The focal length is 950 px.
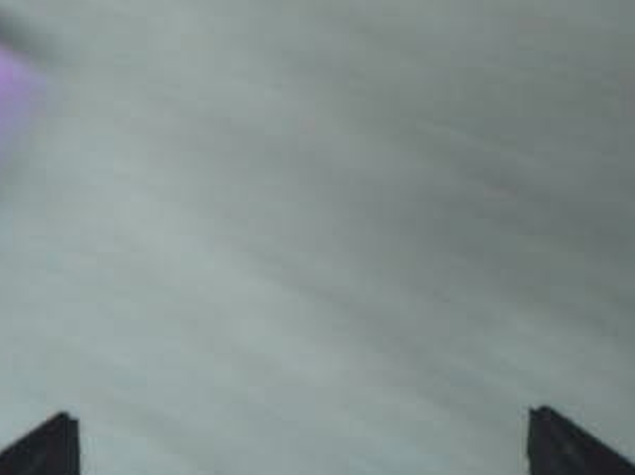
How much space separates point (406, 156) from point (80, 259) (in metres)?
0.090

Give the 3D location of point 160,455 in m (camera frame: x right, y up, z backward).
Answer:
(-0.040, -0.056, -0.244)

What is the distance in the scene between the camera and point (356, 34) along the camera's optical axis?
24.6cm

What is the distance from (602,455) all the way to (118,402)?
0.528 feet

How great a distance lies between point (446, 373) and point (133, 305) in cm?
8.3

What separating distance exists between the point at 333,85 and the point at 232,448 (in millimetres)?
97

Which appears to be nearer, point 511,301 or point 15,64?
point 511,301

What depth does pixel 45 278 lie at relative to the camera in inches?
9.96

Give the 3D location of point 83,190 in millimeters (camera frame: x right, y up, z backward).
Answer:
(-63, 13, -254)

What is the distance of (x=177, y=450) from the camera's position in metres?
0.244

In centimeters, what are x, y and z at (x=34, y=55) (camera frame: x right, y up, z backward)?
(-7.8, 5.0, -26.0)

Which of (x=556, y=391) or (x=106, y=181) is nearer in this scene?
(x=556, y=391)

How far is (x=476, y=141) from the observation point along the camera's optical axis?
0.239m

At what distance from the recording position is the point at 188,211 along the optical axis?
0.817ft

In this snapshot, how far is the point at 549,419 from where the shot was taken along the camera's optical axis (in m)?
0.123

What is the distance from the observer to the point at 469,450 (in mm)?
233

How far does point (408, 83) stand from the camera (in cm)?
24.3

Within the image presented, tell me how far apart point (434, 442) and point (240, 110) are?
0.322ft

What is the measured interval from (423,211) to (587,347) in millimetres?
51

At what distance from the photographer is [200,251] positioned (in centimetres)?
24.8
